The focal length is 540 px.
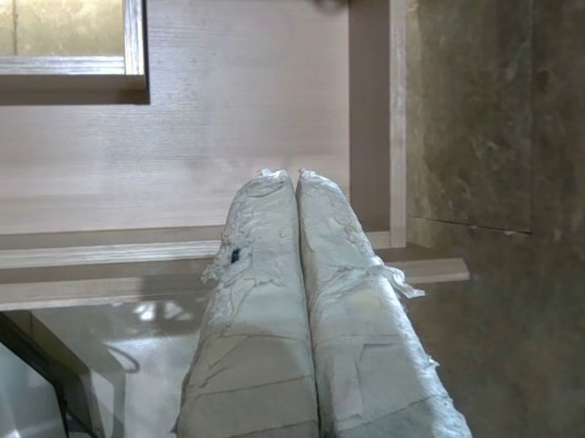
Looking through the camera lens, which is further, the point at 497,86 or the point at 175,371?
the point at 175,371

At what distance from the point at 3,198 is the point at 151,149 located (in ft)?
0.566

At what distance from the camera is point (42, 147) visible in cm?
59.3

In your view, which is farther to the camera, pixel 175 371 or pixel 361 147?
pixel 175 371

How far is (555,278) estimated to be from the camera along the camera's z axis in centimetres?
53.5

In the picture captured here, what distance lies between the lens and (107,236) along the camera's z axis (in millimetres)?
570

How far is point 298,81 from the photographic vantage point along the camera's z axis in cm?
66.5

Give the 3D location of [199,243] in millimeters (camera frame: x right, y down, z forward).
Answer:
(-95, 25, 554)

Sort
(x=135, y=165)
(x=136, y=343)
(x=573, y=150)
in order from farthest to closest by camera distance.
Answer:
(x=136, y=343) → (x=135, y=165) → (x=573, y=150)

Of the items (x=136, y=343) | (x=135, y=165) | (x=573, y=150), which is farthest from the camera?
(x=136, y=343)

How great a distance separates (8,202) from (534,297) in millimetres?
565

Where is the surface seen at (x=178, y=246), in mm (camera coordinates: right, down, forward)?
(-114, 28, 542)

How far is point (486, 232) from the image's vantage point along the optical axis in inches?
24.81

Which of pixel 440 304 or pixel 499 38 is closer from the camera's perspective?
pixel 499 38

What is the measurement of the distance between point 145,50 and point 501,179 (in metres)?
0.391

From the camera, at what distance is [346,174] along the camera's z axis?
696 mm

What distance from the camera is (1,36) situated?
0.788m

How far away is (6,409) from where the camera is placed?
2.043ft

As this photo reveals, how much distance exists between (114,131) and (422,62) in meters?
0.405

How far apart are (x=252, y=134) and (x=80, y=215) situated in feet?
0.727

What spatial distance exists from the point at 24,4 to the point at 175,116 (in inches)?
14.71

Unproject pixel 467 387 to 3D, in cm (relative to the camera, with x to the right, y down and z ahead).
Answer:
(21.2, 20.6, 68.8)

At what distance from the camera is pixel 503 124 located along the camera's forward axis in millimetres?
594
